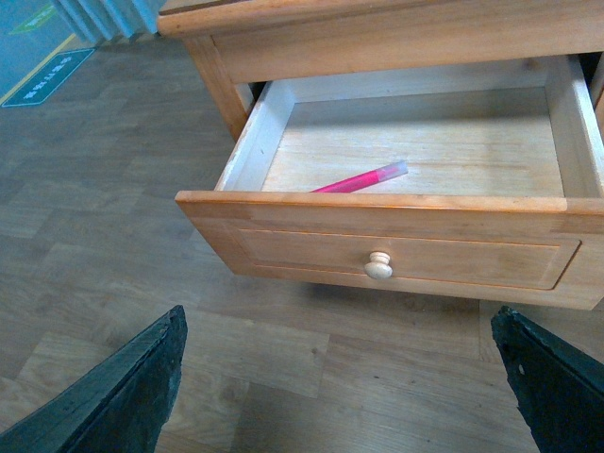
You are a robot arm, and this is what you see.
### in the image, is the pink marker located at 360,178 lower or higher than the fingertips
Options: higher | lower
higher

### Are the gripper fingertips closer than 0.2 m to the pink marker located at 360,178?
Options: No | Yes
No

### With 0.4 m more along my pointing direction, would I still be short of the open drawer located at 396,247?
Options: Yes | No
No

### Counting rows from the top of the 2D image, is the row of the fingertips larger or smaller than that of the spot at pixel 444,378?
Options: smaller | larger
smaller

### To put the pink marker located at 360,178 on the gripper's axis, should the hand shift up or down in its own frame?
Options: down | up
down

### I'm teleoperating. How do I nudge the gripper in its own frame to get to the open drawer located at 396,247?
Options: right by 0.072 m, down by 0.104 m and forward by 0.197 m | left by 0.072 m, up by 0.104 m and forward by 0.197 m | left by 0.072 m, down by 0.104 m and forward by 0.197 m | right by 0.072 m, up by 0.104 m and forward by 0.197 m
right by 0.072 m, down by 0.104 m and forward by 0.197 m

